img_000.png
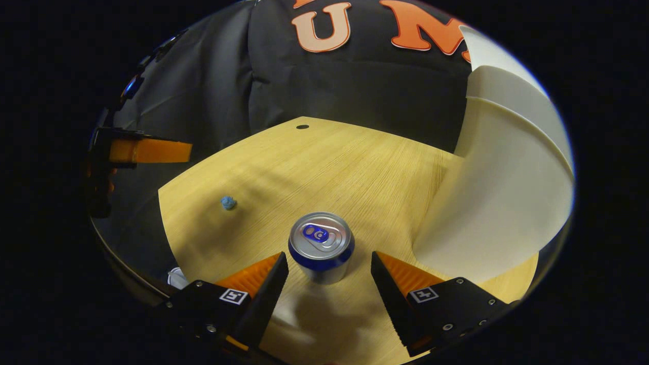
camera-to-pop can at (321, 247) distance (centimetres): 12.7
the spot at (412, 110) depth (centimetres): 43.4
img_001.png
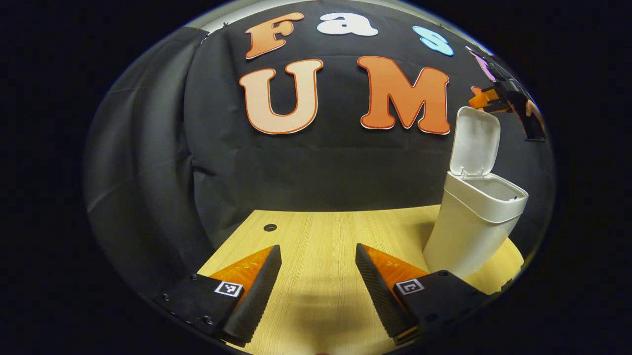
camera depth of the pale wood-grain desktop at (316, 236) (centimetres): 50.0
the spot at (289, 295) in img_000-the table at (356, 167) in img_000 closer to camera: spot at (289, 295) in img_000
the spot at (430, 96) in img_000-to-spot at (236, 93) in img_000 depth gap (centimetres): 26.7
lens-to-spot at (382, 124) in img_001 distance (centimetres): 44.5
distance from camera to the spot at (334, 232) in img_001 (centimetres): 51.5
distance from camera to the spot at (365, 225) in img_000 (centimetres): 26.5
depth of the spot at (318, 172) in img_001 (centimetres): 53.3
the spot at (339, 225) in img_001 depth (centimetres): 54.9
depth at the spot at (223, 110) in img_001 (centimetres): 43.8
